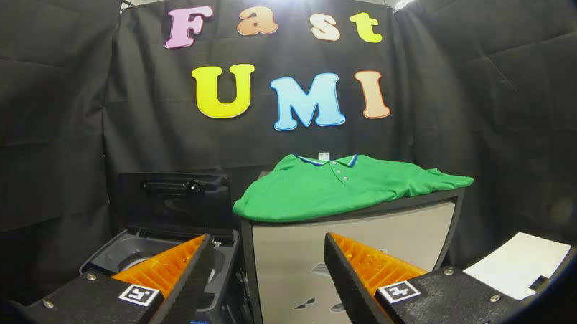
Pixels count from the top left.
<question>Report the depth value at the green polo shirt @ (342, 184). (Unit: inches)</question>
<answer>17.4</answer>
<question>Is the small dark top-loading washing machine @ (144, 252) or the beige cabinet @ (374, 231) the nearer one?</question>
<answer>beige cabinet</answer>
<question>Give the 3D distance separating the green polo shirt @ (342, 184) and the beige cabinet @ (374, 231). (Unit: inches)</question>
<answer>5.0</answer>
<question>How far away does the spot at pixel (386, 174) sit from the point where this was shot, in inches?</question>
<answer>18.3</answer>
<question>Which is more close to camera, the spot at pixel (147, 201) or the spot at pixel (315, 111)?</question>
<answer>spot at pixel (147, 201)</answer>
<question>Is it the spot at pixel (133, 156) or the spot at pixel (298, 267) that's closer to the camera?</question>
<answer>spot at pixel (298, 267)</answer>
